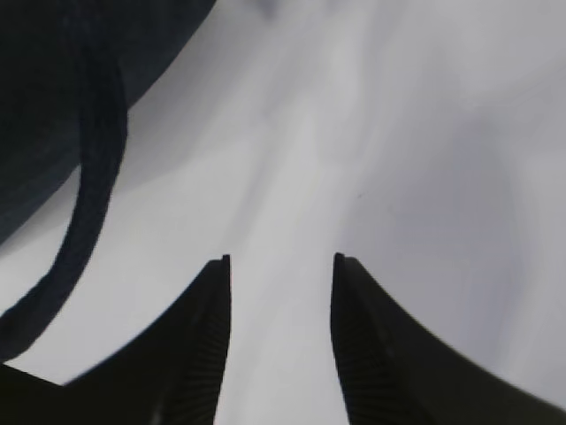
<question>Could you estimate how far the point at (3, 302) is from the camera? A rough figure will do.</question>
<answer>about 28 cm</answer>
<question>In this picture, how far from the camera is the point at (502, 353)? A rough figure will do.</question>
<answer>about 33 cm</answer>
<question>Say how far the point at (462, 212) is from the point at (502, 353). A rough figure will do.</question>
<answer>about 11 cm</answer>
<question>Tell me how far into the scene the point at (309, 58) sits, measured from the camera. A rough figure will do.</question>
<answer>about 29 cm</answer>
